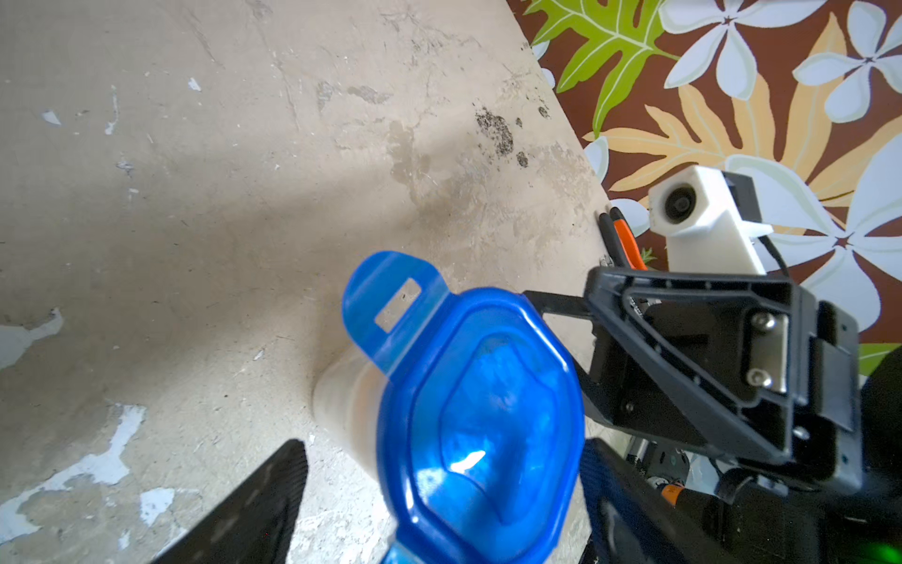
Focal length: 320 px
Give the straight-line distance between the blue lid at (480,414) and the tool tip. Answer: Around 15 mm, I'd say.
